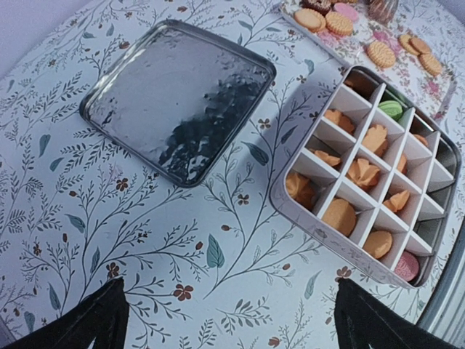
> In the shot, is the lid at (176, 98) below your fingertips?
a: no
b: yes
a
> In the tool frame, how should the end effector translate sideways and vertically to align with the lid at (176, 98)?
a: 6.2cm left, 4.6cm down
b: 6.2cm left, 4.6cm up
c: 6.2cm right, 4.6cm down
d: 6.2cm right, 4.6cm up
b
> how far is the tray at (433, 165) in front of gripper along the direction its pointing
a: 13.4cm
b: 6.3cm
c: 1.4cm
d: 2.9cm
a
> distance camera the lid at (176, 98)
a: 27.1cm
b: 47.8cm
a
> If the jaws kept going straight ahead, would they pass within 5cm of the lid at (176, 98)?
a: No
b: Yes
a
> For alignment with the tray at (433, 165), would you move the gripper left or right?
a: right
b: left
a
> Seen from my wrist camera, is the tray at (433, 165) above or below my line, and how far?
0.1cm up
